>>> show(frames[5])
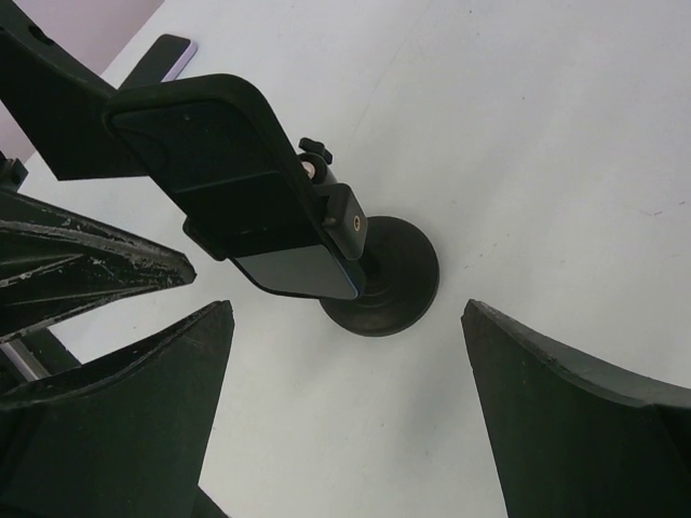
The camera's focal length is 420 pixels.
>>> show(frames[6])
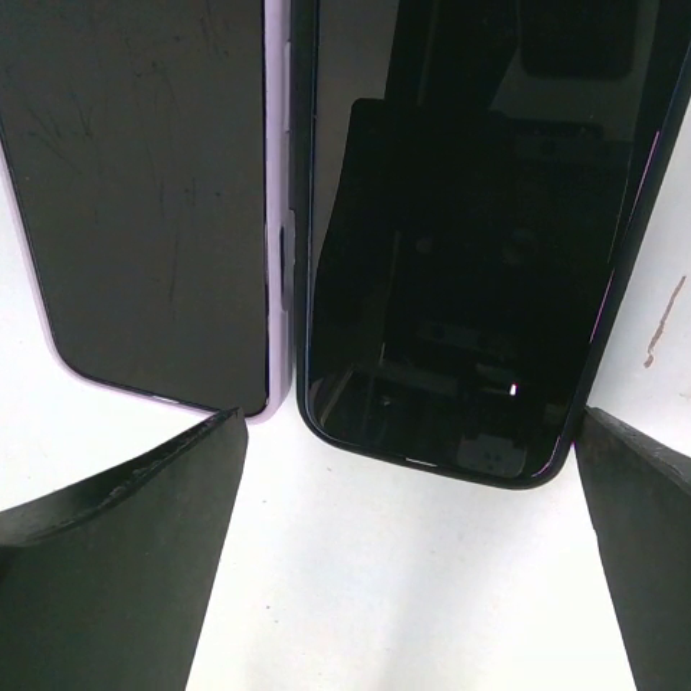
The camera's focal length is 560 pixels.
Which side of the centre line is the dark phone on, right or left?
right
